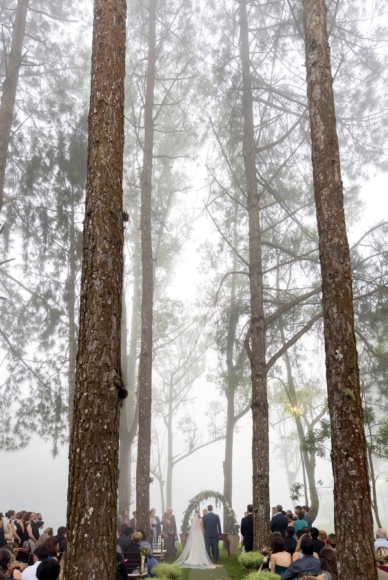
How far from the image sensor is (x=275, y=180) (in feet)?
41.2

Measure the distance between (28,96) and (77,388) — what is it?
40.4 feet

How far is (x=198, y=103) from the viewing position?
16828 millimetres

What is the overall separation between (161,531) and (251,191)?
424 inches

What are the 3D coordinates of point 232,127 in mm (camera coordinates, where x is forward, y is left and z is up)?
(11680, -899, 3831)

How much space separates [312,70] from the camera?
5891mm

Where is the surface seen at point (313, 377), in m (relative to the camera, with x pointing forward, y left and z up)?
(20.23, -4.88, -3.60)

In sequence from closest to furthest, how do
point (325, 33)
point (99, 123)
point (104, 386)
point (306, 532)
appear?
point (104, 386)
point (99, 123)
point (325, 33)
point (306, 532)

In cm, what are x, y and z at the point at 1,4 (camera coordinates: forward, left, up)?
(1212, 471, 701)

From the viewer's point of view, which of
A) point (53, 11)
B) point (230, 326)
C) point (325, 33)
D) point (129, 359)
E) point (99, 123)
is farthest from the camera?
point (129, 359)

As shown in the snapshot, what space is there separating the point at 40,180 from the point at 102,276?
32.6 feet

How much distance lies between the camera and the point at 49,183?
1303cm

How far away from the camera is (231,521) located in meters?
14.5

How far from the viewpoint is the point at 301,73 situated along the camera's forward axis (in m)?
11.0

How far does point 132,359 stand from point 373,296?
13752mm

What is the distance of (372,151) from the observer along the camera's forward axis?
1143 cm

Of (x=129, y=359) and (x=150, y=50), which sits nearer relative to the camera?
(x=150, y=50)

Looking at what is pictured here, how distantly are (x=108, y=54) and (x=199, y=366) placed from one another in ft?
98.2

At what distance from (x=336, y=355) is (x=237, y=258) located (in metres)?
19.2

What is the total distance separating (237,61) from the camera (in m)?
12.2

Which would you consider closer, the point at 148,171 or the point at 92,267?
the point at 92,267

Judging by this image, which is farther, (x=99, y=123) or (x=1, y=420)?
(x=1, y=420)

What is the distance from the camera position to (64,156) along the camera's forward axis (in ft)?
43.6
